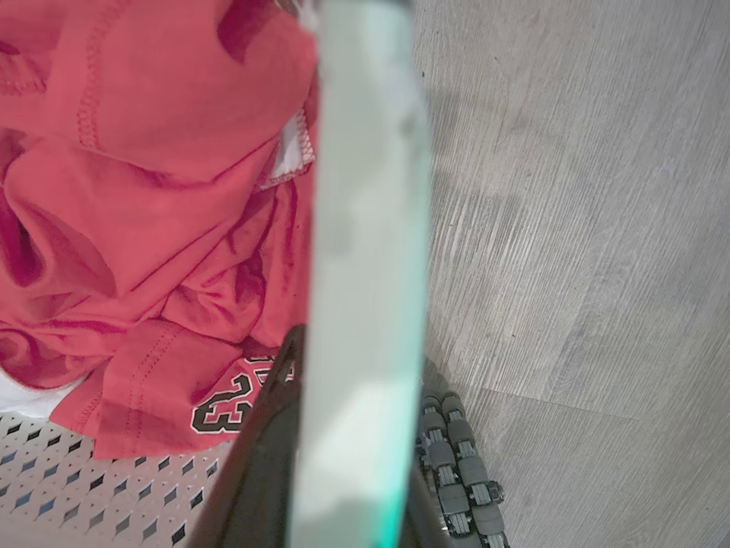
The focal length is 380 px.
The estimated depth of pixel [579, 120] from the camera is 38.2 cm.
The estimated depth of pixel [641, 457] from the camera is 46.1 cm.
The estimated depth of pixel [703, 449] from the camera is 45.9 cm.
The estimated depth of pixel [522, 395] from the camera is 44.4 cm.
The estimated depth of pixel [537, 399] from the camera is 44.5 cm.
